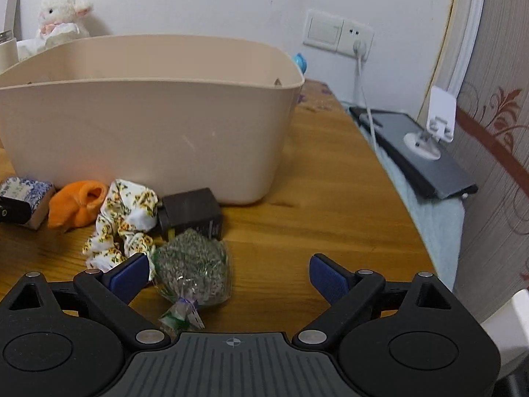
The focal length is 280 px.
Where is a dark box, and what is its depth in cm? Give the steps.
Position in the image: (194, 214)
Edges: (157, 214), (222, 213)
Size in pixels = sqrt((222 - 157)^2 + (214 - 213)^2) = 65 px
Actual size ≈ 4.9 cm
Depth = focal length * actual size / size in pixels = 280 * 4.9 / 65 = 21.1 cm
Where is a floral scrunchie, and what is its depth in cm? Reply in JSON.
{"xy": [124, 225], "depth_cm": 18.8}
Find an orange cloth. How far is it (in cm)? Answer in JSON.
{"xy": [77, 205], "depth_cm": 19.7}
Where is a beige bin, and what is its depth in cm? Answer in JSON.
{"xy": [146, 119], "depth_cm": 17.6}
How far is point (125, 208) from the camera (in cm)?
19.9
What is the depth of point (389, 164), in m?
0.485
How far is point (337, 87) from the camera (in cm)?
63.7
